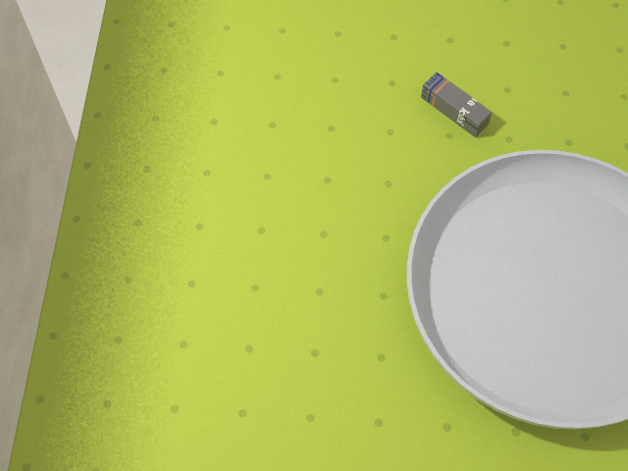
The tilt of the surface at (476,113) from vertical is 90 deg.
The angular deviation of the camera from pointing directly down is 26 deg.
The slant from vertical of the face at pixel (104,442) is 90 deg.
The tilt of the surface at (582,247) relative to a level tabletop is 0 deg.
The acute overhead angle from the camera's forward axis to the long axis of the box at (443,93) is 47 deg.
